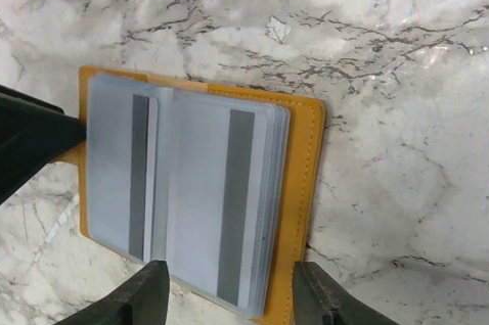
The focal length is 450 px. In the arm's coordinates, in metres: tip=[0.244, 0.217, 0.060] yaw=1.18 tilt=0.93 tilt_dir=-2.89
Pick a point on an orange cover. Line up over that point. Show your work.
Orange cover: pixel (307, 107)
Where the gripper would land: (301, 244)
Offset right in the picture ≈ 0.003 m
Offset up in the picture ≈ 0.055 m
Picture right, in the arm's axes = (cos(yaw), sin(yaw)) = (cos(1.18), sin(1.18)) = (0.381, 0.925)
Picture up, in the arm's axes = (-sin(yaw), cos(yaw)) = (-0.925, 0.381)
Move = offset right × picture right + offset up × picture up = 0.003 × (0.381, 0.925) + 0.055 × (-0.925, 0.381) = (-0.050, 0.024) m
New position = tip + move = (0.244, 0.217) + (-0.050, 0.024) = (0.194, 0.241) m
Length of the move = √((-0.050)² + 0.024²) = 0.055 m
Lined up to begin with (within 0.02 m)? 0.055 ≥ 0.02, so no
